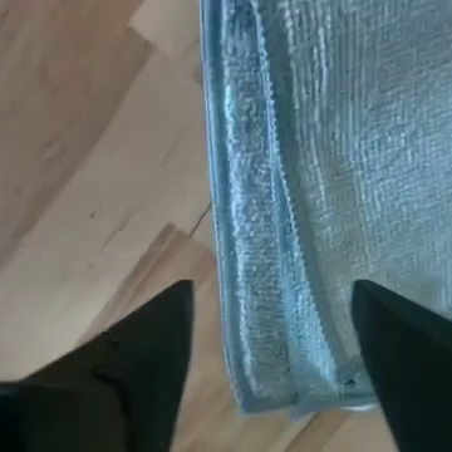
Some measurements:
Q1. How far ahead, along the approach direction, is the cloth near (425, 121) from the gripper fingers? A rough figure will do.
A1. 46 millimeters

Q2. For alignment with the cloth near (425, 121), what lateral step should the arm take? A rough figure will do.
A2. Right by 52 millimeters

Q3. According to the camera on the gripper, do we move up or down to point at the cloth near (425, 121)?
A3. Up

